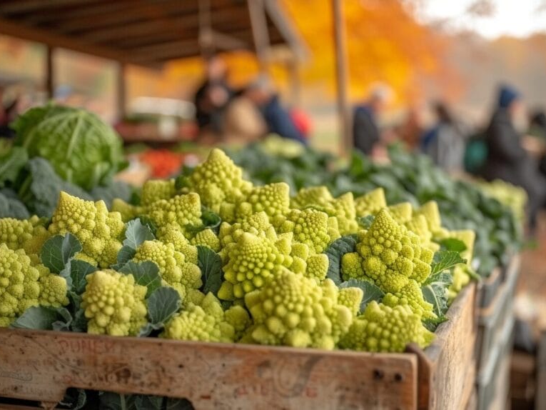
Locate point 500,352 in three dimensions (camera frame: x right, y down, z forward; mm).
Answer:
(1063, 689, 2978)

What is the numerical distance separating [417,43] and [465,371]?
1841 centimetres

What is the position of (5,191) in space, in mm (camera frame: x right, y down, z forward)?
(-1064, -55, 2619)

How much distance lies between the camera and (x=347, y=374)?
137 centimetres

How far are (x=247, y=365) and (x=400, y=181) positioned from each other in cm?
221

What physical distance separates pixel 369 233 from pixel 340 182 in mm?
1183

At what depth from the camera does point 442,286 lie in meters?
1.89

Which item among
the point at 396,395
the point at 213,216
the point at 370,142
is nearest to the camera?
the point at 396,395

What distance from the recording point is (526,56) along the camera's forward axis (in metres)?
31.3

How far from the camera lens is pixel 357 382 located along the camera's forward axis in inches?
53.8

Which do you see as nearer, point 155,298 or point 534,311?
point 155,298

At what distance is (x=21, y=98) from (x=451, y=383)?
10.4 metres

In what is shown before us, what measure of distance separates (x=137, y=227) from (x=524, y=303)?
3.24 meters

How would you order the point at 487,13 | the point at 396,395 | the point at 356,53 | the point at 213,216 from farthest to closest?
1. the point at 487,13
2. the point at 356,53
3. the point at 213,216
4. the point at 396,395

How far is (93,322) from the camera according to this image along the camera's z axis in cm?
154

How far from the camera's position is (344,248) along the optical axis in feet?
5.98

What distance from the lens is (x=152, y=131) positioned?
9.58m

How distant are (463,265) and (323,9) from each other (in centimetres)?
1474

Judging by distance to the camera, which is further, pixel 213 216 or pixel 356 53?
pixel 356 53

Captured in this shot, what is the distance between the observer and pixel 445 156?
35.2ft

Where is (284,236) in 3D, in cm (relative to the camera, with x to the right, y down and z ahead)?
(3, 8, 172)

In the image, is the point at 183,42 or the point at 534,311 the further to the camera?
the point at 183,42

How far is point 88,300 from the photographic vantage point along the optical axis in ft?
5.03
